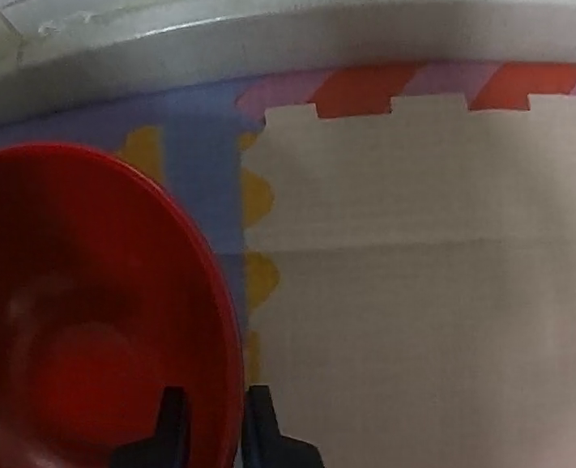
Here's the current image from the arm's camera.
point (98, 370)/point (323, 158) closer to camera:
point (98, 370)
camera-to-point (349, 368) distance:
5.8 in
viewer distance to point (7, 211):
4.8 in
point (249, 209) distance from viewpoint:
6.4 in
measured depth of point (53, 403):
5.4 in
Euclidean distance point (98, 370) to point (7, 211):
2.2 in
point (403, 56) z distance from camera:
6.4 in
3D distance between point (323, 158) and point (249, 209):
1.2 in
